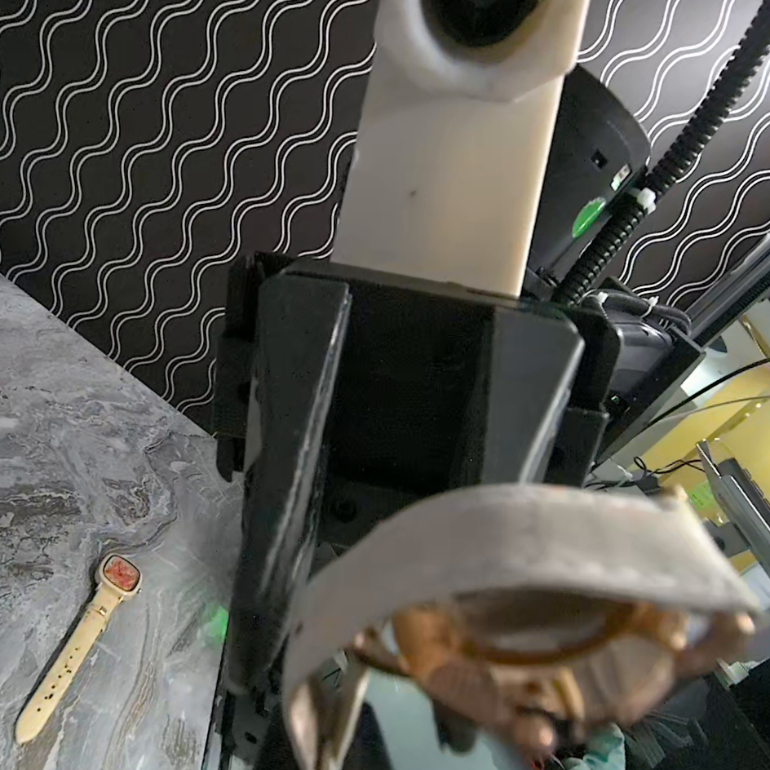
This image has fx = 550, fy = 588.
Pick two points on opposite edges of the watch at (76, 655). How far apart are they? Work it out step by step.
Actual span ≈ 13.7 cm
Edge pixels: (32, 739), (127, 560)
Span in the image = √((127 - 32)² + (739 - 560)²) = 203 px
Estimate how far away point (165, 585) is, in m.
0.468
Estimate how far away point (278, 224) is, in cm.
64.6
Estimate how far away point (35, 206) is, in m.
0.640
